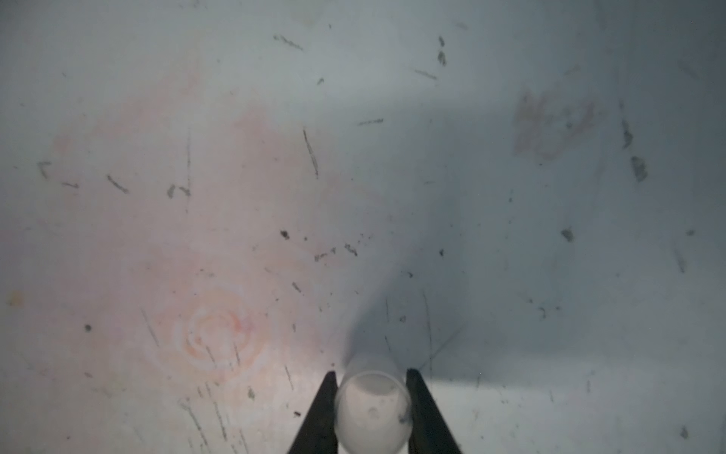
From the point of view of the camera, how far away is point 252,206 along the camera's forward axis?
0.100m

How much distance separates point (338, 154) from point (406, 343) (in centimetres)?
7.4

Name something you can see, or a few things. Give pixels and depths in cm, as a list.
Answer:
- small translucent cap (372, 416): 7.2 cm

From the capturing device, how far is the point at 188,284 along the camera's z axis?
0.105 metres

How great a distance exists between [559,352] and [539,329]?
0.012m

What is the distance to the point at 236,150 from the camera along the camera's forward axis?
0.322 feet

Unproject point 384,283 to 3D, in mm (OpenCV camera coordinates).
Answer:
(6, 17, 101)

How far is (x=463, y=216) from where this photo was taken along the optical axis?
0.097 m

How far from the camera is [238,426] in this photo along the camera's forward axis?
11.0cm

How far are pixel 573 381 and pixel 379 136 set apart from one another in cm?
11.8

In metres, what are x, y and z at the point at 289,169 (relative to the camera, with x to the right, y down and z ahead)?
(-0.031, -0.025, 0.098)

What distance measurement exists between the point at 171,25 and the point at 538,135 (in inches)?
5.50

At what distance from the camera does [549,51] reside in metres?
0.090

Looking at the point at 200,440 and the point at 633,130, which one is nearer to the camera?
the point at 633,130

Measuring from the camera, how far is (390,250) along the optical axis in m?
0.099

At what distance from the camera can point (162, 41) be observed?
95 millimetres
